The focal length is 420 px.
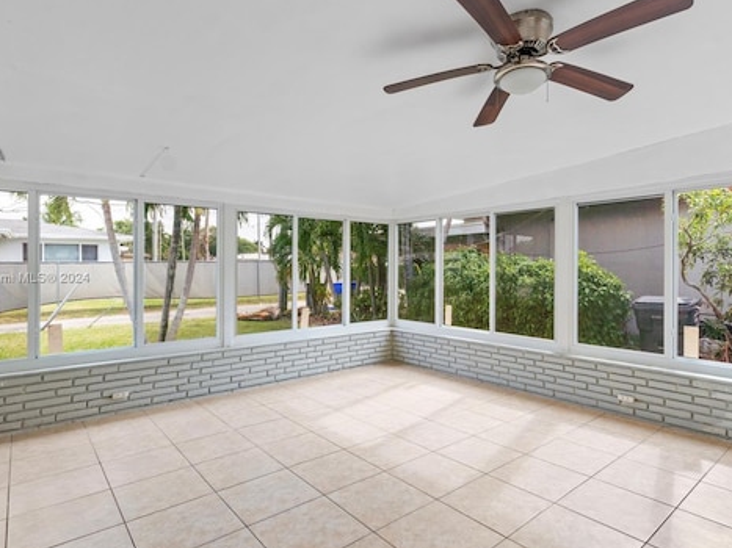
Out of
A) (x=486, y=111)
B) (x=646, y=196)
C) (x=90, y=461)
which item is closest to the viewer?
(x=486, y=111)

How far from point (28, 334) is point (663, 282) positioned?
19.7ft

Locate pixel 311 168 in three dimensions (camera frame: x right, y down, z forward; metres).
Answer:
(-0.56, -1.11, 4.50)

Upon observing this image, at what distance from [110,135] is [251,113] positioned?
1.20 metres

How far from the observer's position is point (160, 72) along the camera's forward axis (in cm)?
253

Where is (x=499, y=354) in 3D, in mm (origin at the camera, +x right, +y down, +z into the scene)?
(1649, 993, 5073)

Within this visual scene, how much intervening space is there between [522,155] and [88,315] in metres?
4.64

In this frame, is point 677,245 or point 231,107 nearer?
point 231,107

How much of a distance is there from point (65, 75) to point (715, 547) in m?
4.39

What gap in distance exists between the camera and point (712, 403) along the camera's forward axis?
3411mm

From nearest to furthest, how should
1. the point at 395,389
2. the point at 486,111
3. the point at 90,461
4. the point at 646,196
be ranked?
the point at 486,111 → the point at 90,461 → the point at 646,196 → the point at 395,389

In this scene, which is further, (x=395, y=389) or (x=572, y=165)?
(x=395, y=389)

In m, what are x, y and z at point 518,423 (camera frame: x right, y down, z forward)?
(1.43, 1.40, 3.84)

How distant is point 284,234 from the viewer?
578cm

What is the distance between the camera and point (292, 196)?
5354mm

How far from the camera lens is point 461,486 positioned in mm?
2777

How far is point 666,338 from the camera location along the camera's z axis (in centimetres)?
383

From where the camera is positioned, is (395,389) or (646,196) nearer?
(646,196)

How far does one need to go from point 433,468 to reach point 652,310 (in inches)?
107

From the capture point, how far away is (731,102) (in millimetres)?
2845

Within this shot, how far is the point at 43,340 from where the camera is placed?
4.17 meters

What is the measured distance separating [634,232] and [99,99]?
4.69 m

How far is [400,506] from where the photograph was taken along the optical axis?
8.40 ft
